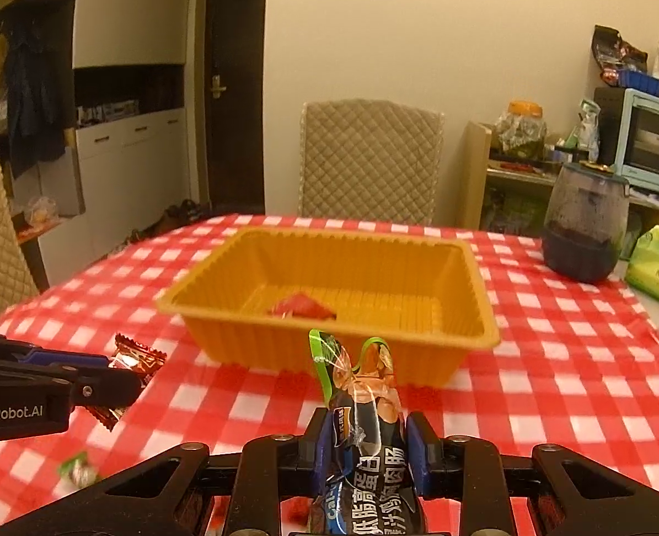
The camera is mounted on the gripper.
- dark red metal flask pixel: No dark red metal flask in this image.
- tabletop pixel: (563, 359)
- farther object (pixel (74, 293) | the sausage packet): Pixel (74, 293).
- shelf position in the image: (525, 177)
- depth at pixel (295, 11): 131 centimeters.
